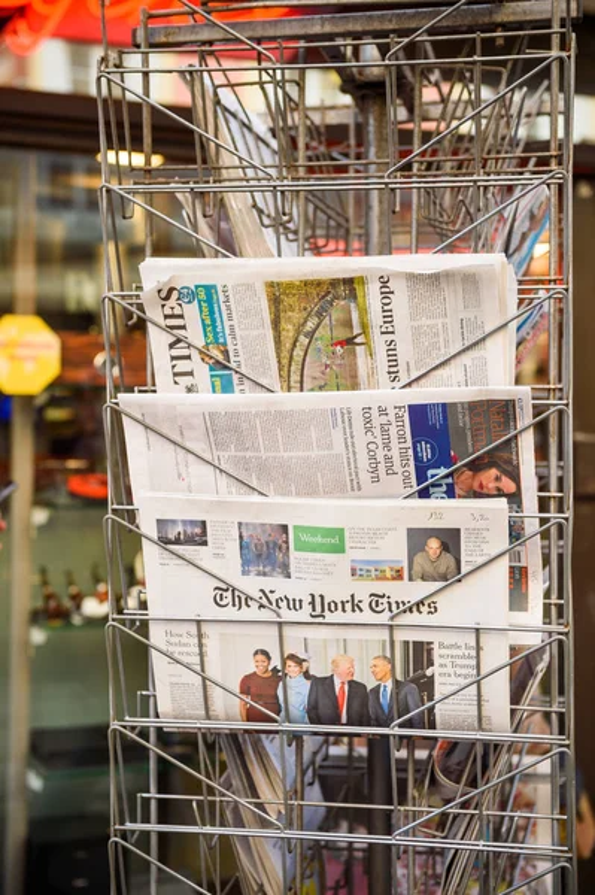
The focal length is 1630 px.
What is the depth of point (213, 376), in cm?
185.7
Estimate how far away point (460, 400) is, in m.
1.771
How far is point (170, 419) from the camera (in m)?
1.840
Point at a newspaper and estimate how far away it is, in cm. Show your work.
Location: (349, 452)
Endpoints: (126, 422), (534, 479)
Apparent span = √((534 - 126)² + (479 - 422)²) = 412 px
Actual span ≈ 46.0 cm
Distance from the camera = focal length · actual span / apparent span = 1630 · 46.0 / 412 = 182.0 cm
